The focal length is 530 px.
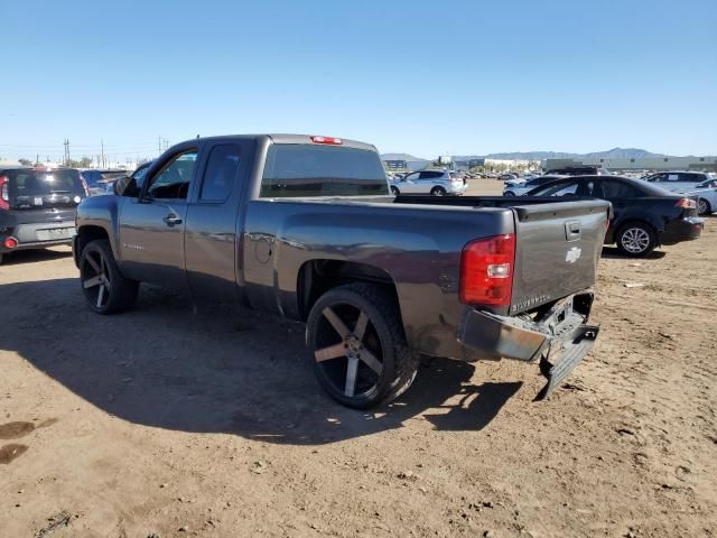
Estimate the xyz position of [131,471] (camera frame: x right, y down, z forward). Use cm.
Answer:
(-131, 117, 308)

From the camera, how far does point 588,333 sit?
13.2ft

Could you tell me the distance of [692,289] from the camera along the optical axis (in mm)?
7520

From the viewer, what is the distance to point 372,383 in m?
3.89

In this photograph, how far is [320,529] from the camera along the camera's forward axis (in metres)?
2.58

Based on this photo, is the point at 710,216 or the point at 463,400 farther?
the point at 710,216

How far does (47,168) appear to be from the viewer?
31.7 feet

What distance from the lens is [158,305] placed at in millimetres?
6598

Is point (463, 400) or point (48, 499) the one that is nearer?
point (48, 499)

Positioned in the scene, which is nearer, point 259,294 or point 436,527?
point 436,527

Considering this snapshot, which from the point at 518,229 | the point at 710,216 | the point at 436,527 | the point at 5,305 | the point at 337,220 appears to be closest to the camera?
the point at 436,527

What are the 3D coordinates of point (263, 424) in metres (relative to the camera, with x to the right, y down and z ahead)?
(-0.64, 1.05, 3.62)

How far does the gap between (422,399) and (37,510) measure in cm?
247

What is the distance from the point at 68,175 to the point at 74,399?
288 inches

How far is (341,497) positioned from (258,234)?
211 cm

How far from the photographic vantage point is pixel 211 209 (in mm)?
4570

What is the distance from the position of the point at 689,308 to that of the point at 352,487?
5414 mm

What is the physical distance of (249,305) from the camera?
4473 millimetres

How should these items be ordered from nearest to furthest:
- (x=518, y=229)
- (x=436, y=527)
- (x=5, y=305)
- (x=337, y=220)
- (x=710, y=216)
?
(x=436, y=527) < (x=518, y=229) < (x=337, y=220) < (x=5, y=305) < (x=710, y=216)

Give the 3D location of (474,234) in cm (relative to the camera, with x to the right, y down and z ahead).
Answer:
(65, -19, 301)

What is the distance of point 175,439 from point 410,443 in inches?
59.2

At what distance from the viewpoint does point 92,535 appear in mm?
2559

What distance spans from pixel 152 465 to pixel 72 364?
2.06 meters
